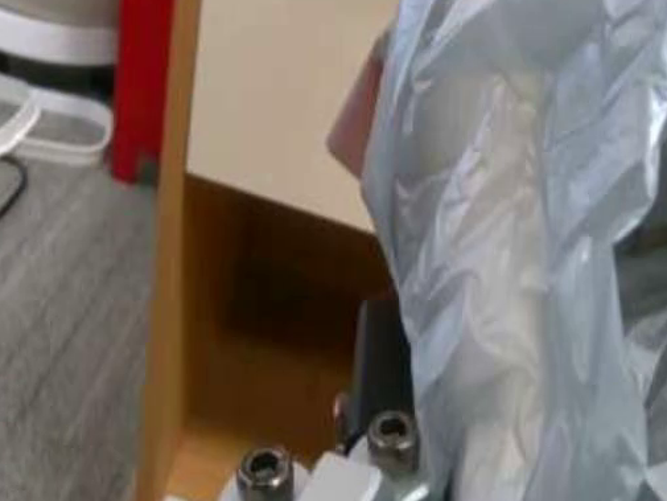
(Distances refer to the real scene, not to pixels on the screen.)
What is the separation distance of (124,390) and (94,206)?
0.277m

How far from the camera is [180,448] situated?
1.667 ft

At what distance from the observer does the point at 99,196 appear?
0.879m

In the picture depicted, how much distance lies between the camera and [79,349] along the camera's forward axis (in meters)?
0.672

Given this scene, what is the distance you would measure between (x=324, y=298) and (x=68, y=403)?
0.257m

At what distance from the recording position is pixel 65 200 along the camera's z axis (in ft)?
2.801

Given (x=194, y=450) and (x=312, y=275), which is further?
(x=312, y=275)

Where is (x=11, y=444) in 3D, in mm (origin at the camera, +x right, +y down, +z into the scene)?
(-268, 123, 572)

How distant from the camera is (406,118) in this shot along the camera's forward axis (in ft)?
0.376

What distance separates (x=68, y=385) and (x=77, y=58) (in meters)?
0.498

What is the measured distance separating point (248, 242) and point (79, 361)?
0.606 ft

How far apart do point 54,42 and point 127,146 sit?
184mm

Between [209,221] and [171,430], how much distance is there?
0.112 meters

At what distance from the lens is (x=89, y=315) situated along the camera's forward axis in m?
0.710

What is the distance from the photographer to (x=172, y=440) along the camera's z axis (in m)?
0.470

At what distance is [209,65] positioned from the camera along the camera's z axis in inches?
13.15

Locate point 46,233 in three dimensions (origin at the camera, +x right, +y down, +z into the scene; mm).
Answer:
(-331, -15, 795)

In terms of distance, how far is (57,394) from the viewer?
622 mm

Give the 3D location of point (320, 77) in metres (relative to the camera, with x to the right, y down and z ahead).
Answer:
(-0.005, -0.065, 0.330)
